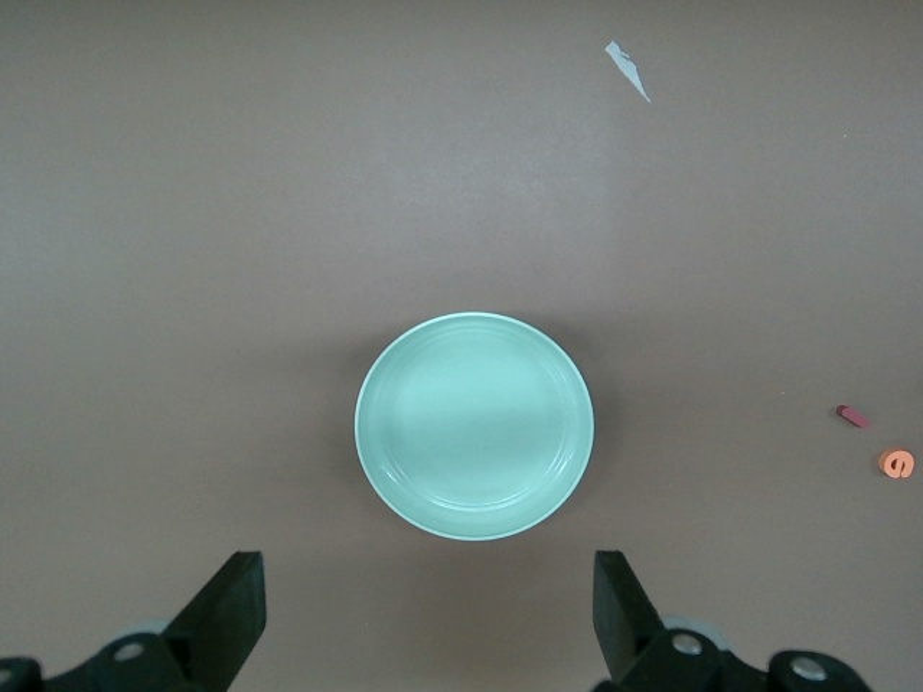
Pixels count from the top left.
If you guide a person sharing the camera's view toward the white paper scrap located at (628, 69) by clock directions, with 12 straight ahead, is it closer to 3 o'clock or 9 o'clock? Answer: 3 o'clock
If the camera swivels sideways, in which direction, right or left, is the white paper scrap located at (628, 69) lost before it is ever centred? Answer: left
